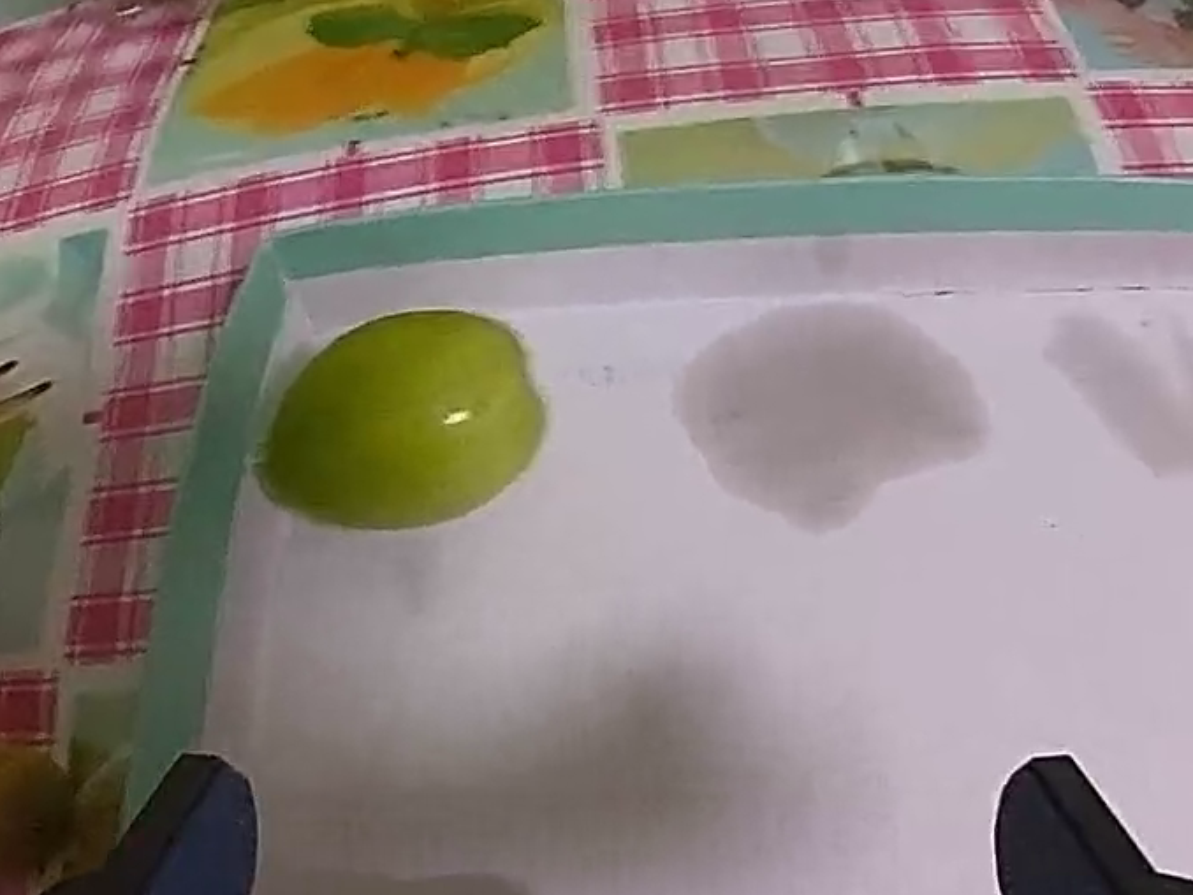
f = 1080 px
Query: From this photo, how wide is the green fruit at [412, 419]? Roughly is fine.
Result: 4 cm.
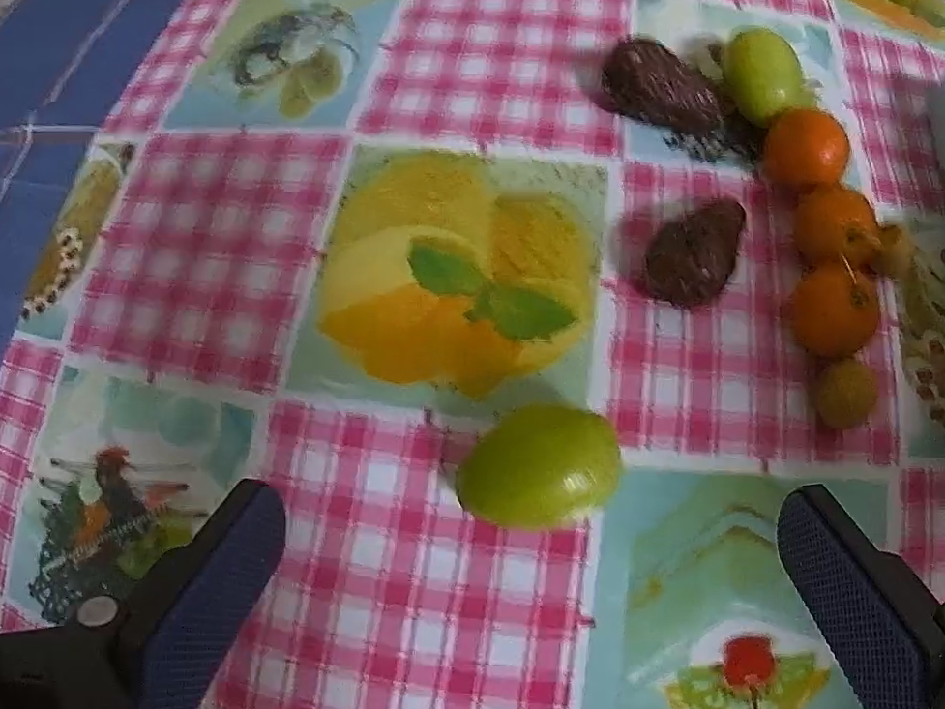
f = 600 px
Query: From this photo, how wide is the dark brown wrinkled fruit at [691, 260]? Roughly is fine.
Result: 3 cm.
